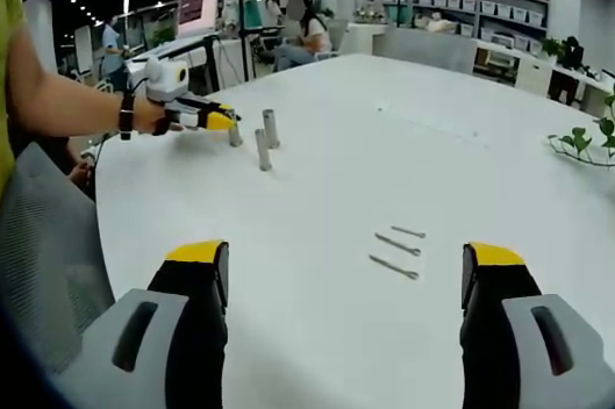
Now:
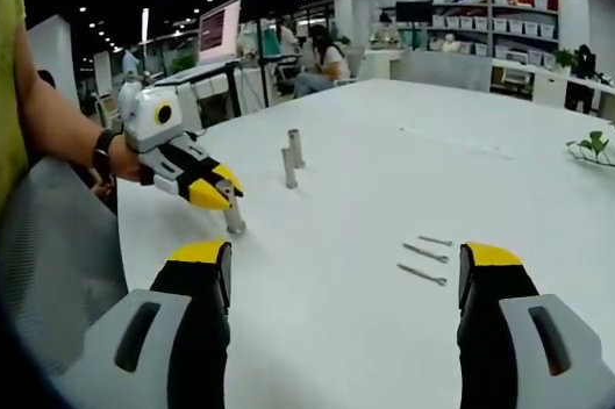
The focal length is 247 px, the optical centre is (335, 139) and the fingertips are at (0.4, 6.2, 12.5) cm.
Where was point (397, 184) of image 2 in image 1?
[372, 168]
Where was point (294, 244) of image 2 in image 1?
[266, 231]
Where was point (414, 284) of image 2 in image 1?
[386, 277]
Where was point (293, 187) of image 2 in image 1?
[267, 169]
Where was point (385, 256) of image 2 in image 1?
[358, 246]
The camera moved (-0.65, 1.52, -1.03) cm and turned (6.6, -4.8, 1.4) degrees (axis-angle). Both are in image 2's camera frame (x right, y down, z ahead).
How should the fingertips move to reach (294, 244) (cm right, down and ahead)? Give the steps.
In image 1: (266, 231)
Lens distortion: small
Without the rotation = (266, 231) rotated by (-6.6, 4.8, -1.4) degrees = (288, 264)
Disparity in y = 264 - 244 = 20 px
Pixels from centre = 264 - 139 = 125 px
Depth = (focal length * move down - pixels from centre * move ahead) / disparity = (247 * 1.52 - 125 * (-1.03)) / 20 = (375.44 - (-128.75)) / 20 = 504.19 / 20 = 25.2 cm
Right of the camera: about -4.5 cm
Down from the camera: about 11.7 cm
Offset = (right, down, depth) - fingertips = (-4.5, 11.7, 25.2) - (0.4, 6.2, 12.5) = (-4.9, 5.5, 12.7) cm
Would the fingertips close on that exact spot? no
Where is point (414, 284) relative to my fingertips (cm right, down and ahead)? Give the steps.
In image 1: (386, 277)
Lens distortion: too large to triangulate
Depth by eye: about 19.1 cm
Right of the camera: about 7.4 cm
Down from the camera: about 13.5 cm
Offset = (right, down, depth) - fingertips = (7.4, 13.5, 19.1) - (0.4, 6.2, 12.5) = (7.0, 7.3, 6.6) cm
Would the fingertips close on that exact spot? no
